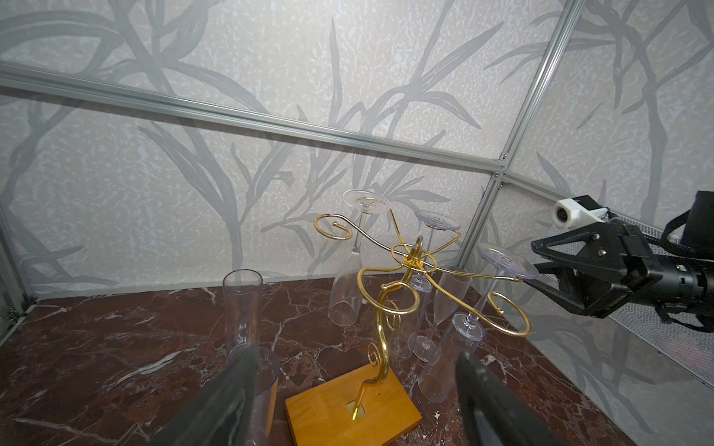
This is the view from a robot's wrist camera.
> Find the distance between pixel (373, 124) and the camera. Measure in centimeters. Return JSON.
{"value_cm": 64.2}
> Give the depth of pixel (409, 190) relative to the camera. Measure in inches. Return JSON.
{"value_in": 30.7}
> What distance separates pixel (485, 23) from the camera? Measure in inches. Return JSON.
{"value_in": 24.8}
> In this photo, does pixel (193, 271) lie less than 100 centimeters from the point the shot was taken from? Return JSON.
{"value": true}
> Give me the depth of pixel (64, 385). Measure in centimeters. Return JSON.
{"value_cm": 38.5}
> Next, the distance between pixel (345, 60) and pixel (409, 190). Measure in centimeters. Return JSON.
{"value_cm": 38.2}
